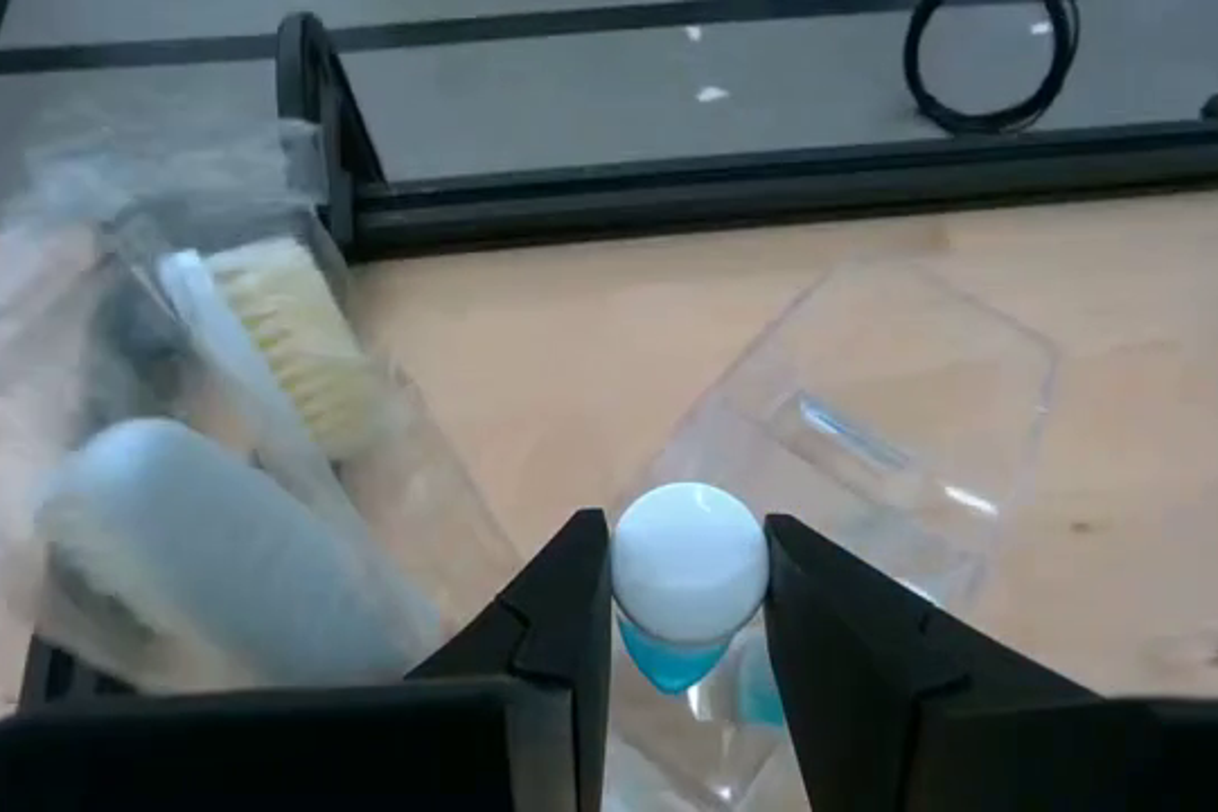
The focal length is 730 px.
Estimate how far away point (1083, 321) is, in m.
0.264
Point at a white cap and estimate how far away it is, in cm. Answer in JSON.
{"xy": [689, 540], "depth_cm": 9.7}
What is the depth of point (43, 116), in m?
1.409
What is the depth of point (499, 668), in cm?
6.3
